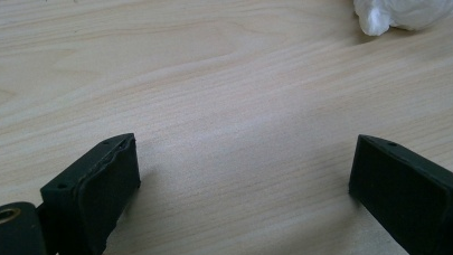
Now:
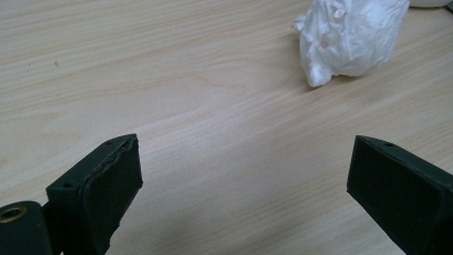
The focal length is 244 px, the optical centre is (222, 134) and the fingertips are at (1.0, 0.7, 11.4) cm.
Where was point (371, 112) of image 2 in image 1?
[435, 69]
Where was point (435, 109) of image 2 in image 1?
out of view
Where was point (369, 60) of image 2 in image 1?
[444, 2]
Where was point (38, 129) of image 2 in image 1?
[52, 64]
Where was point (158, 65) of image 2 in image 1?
[187, 8]
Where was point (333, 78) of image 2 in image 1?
[390, 30]
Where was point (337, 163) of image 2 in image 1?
[396, 120]
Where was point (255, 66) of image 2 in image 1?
[298, 15]
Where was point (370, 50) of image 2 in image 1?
out of view
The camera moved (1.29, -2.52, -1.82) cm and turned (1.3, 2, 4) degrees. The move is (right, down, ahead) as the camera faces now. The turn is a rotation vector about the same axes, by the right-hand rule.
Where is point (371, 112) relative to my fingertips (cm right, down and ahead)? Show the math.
In image 1: (435, 69)
Lens distortion: small
With the camera's turn undone = (435, 69) rotated by (-1.3, -2, -4) degrees = (415, 63)
Disparity in y = 63 - 112 = -49 px
Pixels from centre = 63 - 134 = -71 px
Depth = (focal length × move down - pixels from centre × move ahead) / disparity = (244 × (-2.52) - (-71) × (-1.82)) / (-49) = (-614.88 - 129.22) / (-49) = -744.1 / (-49) = 15.2 cm
Right of the camera = (x - centre x) × depth / focal length = (371 - 222) × 15.2 / 244 = 9.3 cm
Down from the camera = (y - centre y) × depth / focal length = (112 - 134) × 15.2 / 244 = -1.4 cm
Offset = (right, down, depth) - fingertips = (9.3, -1.4, 15.2) - (1.0, 0.7, 11.4) = (8.3, -2.1, 3.8) cm
Between the fingers? no
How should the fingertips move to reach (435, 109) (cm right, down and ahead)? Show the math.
In image 1: out of view, so can't triangulate
Estimated depth ≈ 15.2 cm
Right of the camera = (x - centre x) × depth / focal length = (435 - 222) × 15.2 / 244 = 13.3 cm
Down from the camera = (y - centre y) × depth / focal length = (109 - 134) × 15.2 / 244 = -1.6 cm
Offset = (right, down, depth) - fingertips = (13.3, -1.6, 15.2) - (1.0, 0.7, 11.4) = (12.3, -2.3, 3.8) cm
Between the fingers? no
